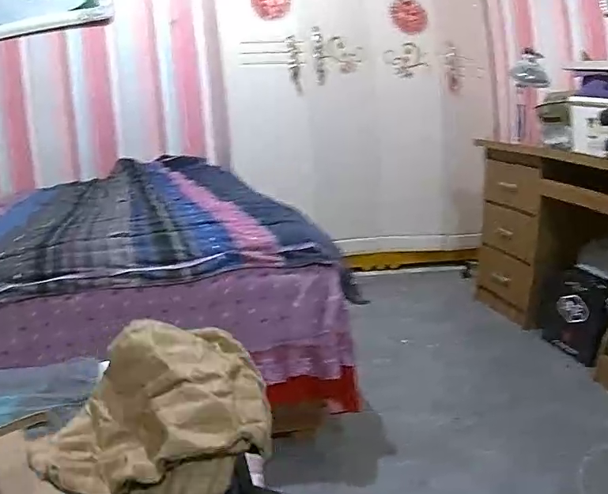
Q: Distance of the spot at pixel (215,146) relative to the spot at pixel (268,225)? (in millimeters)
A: They're about 1780 millimeters apart.
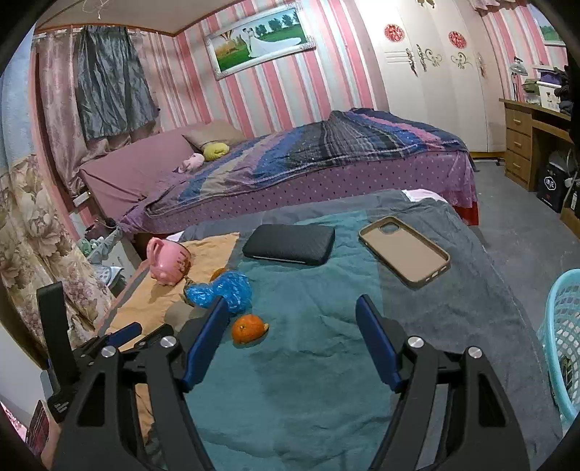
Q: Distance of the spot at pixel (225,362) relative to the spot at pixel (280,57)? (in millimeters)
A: They're about 2925 millimeters apart.
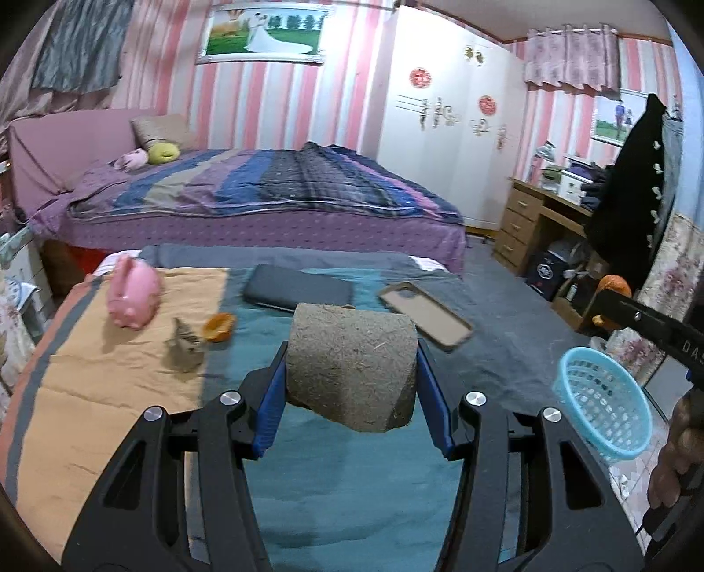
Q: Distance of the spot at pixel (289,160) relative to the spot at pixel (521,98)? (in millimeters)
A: They're about 2577 millimeters apart.
